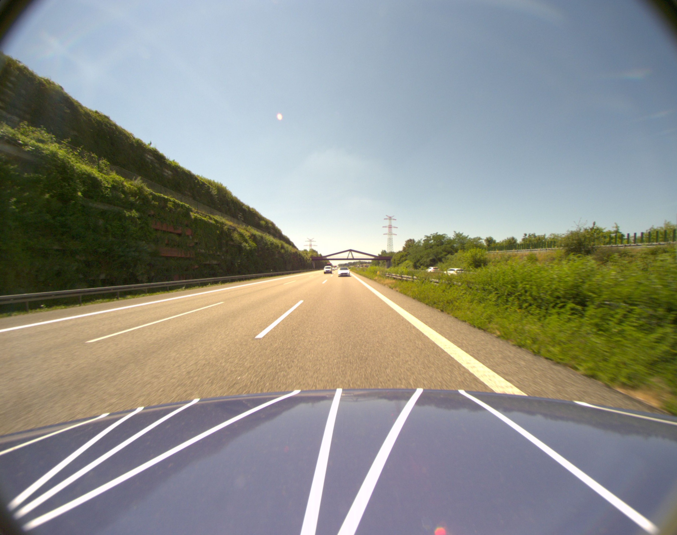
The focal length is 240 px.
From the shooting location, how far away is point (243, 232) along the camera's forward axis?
133 ft

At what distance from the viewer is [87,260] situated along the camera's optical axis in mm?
15144

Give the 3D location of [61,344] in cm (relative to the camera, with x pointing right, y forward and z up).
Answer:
(-671, 574, -179)

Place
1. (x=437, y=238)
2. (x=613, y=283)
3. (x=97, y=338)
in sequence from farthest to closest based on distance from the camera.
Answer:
(x=437, y=238) > (x=97, y=338) > (x=613, y=283)

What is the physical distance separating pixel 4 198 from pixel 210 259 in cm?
1756

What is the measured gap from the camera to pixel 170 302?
12.7 metres

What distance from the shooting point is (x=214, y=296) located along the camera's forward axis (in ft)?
48.7

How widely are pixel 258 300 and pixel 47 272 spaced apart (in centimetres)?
1189

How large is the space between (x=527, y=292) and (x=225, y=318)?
894cm

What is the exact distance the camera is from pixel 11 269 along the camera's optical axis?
1159 cm

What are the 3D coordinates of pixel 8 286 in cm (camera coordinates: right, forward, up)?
(-1573, 1128, -79)

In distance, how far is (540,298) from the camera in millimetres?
5204

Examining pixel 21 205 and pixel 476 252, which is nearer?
pixel 21 205

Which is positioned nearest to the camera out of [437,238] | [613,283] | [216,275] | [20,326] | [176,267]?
[613,283]

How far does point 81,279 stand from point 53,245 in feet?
7.70

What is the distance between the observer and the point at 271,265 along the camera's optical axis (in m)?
52.0

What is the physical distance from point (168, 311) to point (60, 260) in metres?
10.1

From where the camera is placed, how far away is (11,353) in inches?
203

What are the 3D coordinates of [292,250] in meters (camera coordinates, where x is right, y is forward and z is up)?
(-15.20, 76.21, 6.18)

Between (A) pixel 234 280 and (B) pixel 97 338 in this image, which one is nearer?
(B) pixel 97 338

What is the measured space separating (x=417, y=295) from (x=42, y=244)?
19422mm

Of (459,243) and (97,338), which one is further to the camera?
(459,243)

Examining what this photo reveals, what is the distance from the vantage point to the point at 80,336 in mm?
6395
